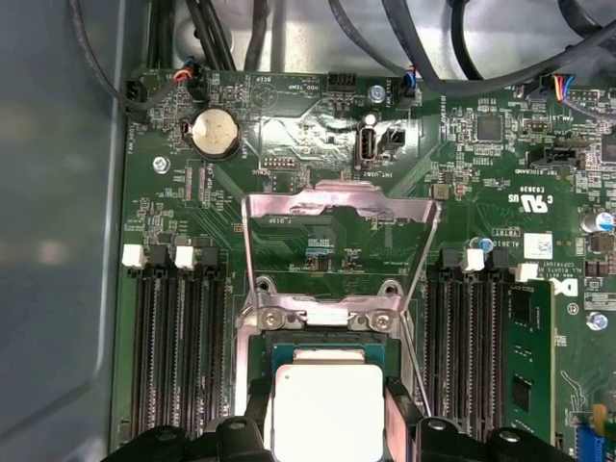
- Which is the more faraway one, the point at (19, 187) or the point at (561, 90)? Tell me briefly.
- The point at (561, 90), I'd say.
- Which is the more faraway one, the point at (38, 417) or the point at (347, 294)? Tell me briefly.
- The point at (347, 294), I'd say.
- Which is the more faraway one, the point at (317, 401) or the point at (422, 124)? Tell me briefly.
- The point at (422, 124), I'd say.
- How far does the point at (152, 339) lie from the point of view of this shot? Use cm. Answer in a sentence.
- I'd estimate 16.1 cm.
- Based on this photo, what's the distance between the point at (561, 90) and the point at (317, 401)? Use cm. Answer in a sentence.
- I'd say 16.0 cm.
